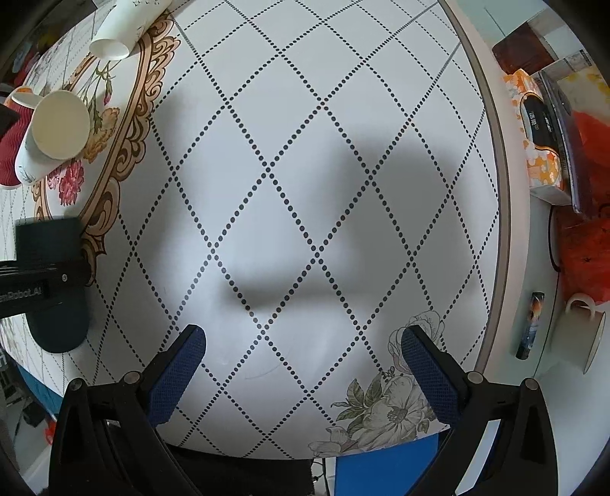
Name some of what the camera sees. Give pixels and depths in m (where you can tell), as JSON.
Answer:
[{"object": "patterned tablecloth", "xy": [305, 171], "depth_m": 0.132}, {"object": "tissue box", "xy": [538, 152]}]

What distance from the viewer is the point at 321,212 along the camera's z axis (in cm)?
13.6

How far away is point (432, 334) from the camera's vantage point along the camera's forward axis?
15.5 cm

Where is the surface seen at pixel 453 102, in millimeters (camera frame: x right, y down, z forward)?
(124, -127, 130)

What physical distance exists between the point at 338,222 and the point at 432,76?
15.2 centimetres

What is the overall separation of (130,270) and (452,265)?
23.1cm

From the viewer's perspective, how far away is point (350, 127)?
12.9cm

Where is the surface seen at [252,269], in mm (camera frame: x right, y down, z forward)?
(-30, 7, 138)

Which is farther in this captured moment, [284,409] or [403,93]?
[284,409]

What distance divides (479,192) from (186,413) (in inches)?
11.91

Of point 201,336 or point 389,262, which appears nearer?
point 201,336

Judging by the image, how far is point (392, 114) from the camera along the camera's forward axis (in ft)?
0.425

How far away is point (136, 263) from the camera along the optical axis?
131 mm

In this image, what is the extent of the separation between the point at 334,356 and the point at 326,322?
2.7 cm

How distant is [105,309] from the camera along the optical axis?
134mm

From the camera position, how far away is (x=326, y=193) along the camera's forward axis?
0.135m

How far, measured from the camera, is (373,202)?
13.8cm
